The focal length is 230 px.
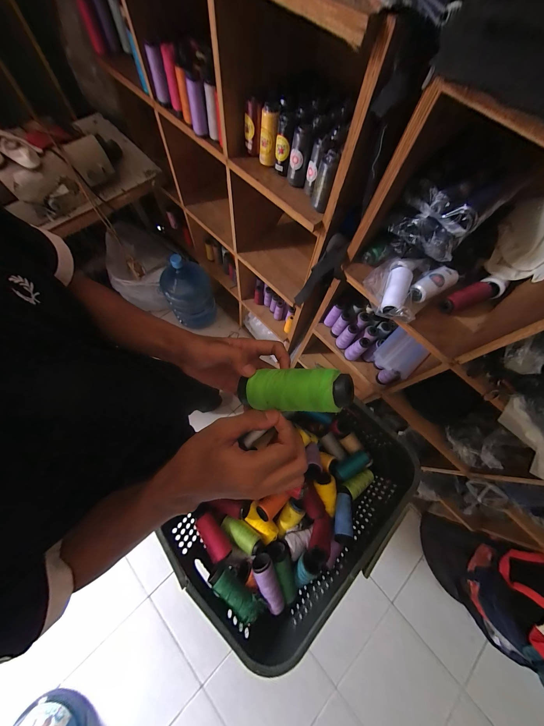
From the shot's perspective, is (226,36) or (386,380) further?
(386,380)

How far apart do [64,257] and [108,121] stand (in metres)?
1.195

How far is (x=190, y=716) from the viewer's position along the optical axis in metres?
0.897

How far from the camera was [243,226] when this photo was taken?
87.0cm

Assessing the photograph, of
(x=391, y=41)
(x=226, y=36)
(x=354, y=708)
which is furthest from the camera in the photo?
(x=354, y=708)

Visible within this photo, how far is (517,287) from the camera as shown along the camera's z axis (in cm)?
51.0

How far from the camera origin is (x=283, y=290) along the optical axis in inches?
34.90

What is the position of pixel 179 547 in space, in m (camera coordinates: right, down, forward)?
(-0.202, 0.402, 0.502)

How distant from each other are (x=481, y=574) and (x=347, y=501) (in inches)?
29.36

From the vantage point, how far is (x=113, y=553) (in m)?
0.261

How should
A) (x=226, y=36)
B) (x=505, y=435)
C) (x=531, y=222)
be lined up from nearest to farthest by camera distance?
(x=226, y=36)
(x=531, y=222)
(x=505, y=435)

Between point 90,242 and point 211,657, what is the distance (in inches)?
78.80

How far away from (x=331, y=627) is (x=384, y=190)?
1660mm

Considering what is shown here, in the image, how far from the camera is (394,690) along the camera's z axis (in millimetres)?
946

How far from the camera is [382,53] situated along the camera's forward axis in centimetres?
31.1

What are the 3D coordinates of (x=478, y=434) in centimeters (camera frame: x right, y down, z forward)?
(55.5, 19.2, 62.0)

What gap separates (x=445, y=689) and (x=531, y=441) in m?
1.260

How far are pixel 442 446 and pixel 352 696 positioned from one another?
3.808ft

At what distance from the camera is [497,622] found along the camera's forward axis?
782mm

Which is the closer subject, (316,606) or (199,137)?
(316,606)

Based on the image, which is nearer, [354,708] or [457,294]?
[457,294]

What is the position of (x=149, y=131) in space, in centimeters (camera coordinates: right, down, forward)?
(-46.1, -86.9, 86.7)

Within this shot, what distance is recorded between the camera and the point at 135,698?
913 mm
